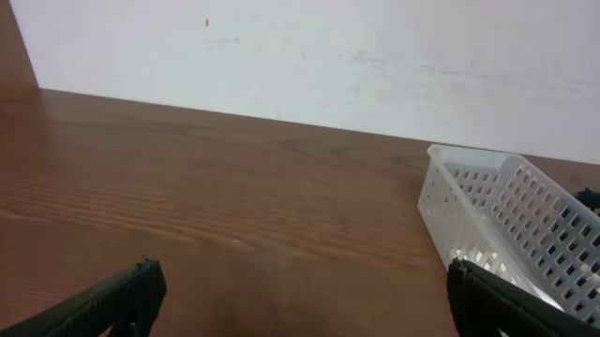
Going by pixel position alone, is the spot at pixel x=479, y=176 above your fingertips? Yes.
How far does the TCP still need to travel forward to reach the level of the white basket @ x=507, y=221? Roughly 0.252 m.
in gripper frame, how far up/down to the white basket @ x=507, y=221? Down 0.161 m.
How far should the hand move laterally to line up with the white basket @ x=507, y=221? Right 0.266 m.
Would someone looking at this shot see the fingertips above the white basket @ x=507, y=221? No.
